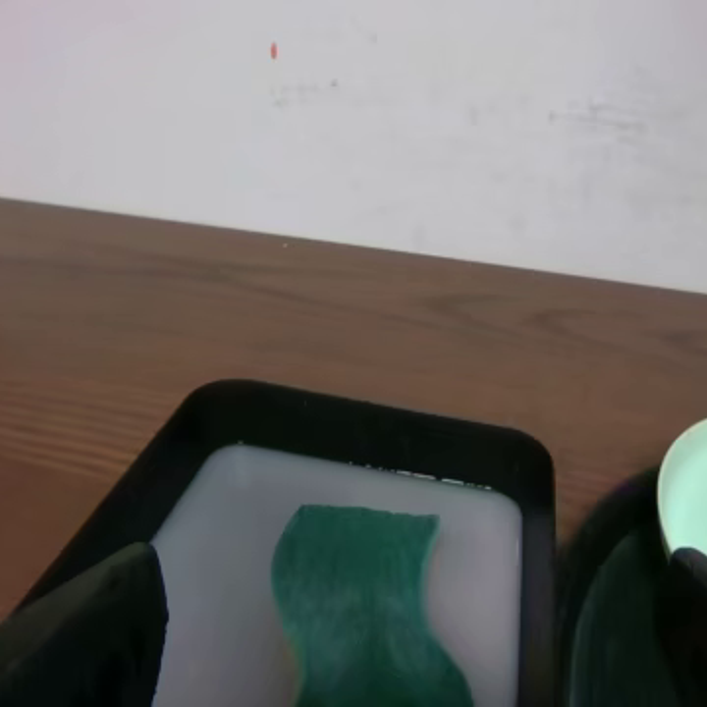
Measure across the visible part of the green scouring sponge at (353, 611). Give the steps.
Actual span ~ 5.4 cm
Edges: (283, 625), (422, 599)
Apparent span = sqrt((422 - 283)**2 + (625 - 599)**2) = 141 px
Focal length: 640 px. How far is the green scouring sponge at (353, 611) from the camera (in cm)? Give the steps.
Distance = focal length * actual span / apparent span = 640 * 5.4 / 141 = 24.5 cm
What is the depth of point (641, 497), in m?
0.349
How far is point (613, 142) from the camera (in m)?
0.541
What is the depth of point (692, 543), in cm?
30.6
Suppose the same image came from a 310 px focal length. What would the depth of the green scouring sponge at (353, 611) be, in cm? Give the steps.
Distance = focal length * actual span / apparent span = 310 * 5.4 / 141 = 11.9 cm
